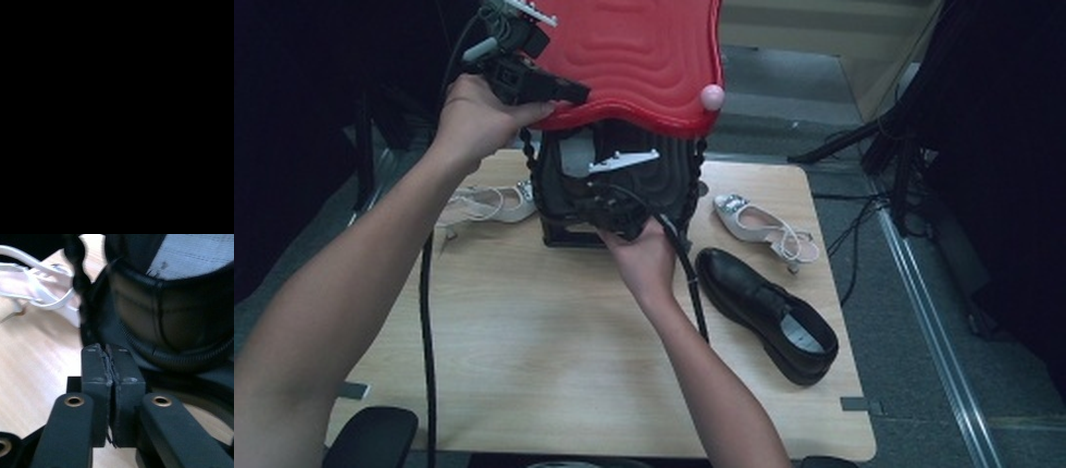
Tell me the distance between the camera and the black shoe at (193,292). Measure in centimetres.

9.6 centimeters

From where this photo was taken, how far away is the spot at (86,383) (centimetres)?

8.1 centimeters

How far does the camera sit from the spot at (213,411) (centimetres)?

16.5 centimeters

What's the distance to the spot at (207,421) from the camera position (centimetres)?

25.8 centimeters

